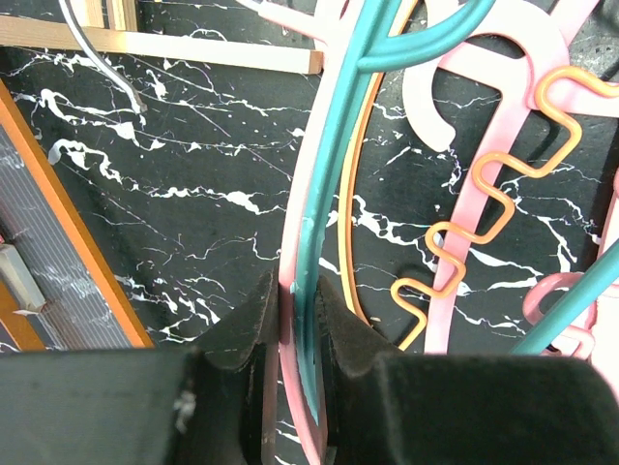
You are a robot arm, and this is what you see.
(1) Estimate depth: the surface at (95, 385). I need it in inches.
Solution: 1.3
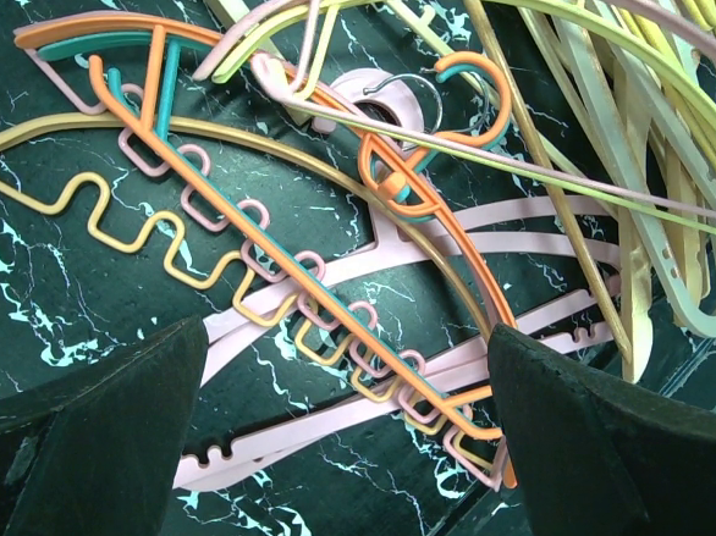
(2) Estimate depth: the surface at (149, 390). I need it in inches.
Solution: 4.3
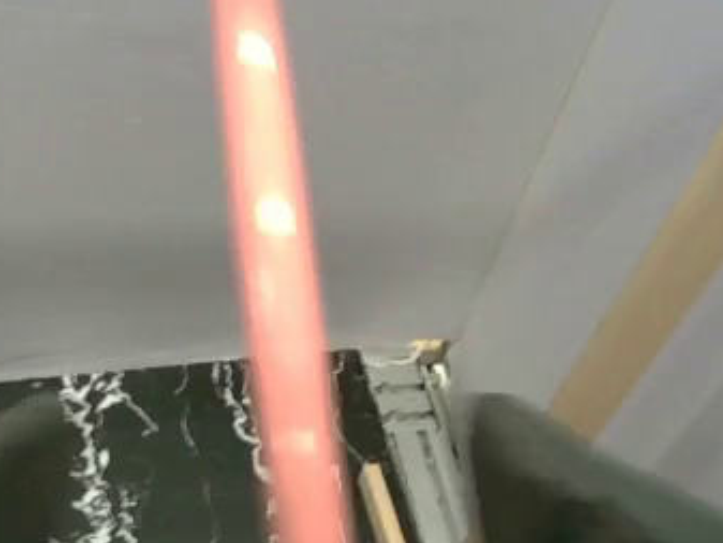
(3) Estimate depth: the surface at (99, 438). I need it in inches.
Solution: 25.3
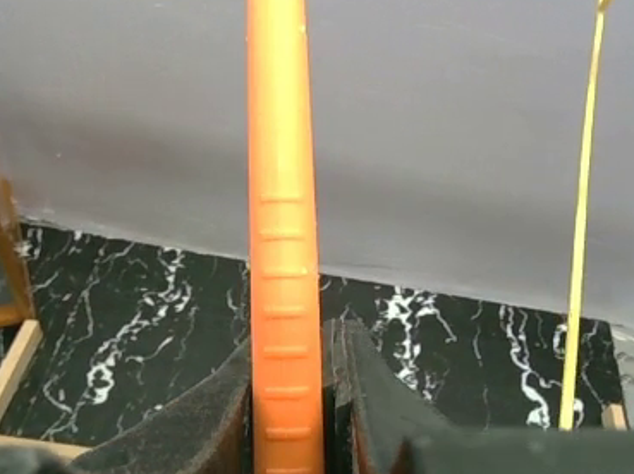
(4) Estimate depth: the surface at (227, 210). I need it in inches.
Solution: 29.0
